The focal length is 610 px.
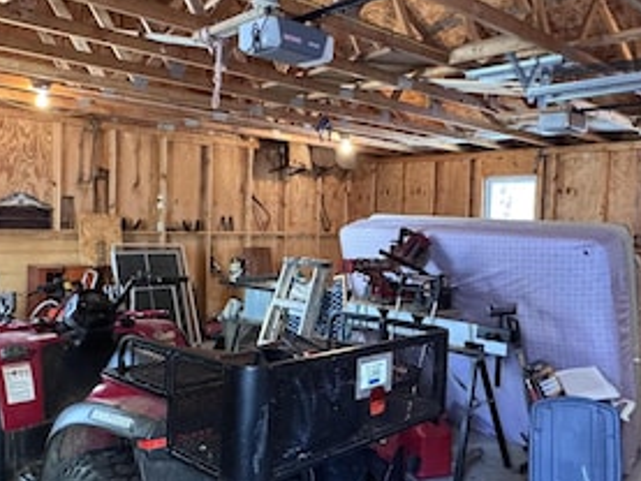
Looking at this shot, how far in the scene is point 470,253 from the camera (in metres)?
4.09

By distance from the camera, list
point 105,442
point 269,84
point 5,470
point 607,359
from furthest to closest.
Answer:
point 269,84 > point 607,359 > point 5,470 > point 105,442

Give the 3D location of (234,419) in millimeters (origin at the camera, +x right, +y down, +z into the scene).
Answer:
(-230, 486, 1647)

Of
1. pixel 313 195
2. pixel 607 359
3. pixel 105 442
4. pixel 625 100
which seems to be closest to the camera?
pixel 105 442

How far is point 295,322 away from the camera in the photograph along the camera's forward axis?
371cm

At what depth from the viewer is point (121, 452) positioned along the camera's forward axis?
2082 mm

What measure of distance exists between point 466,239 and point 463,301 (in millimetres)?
430

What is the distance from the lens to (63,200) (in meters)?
6.40

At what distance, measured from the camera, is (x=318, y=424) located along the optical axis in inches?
73.3

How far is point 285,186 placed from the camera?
831 cm

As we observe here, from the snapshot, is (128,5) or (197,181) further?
(197,181)

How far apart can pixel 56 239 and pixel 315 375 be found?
5306mm

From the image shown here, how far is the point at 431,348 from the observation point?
2.26 meters

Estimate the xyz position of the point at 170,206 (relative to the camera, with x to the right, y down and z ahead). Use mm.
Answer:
(-1776, -397, 7247)

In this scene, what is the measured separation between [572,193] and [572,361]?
403 centimetres

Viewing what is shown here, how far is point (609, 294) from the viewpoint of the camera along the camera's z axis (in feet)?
11.6

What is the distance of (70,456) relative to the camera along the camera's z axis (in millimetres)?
2135

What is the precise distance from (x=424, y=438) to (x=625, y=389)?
1259 mm

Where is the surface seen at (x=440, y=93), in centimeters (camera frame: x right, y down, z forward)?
(94, -115, 473)

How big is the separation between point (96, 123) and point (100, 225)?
1080 millimetres

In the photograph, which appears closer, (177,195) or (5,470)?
(5,470)

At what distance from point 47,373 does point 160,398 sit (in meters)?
1.07

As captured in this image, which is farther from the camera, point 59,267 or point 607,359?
point 59,267
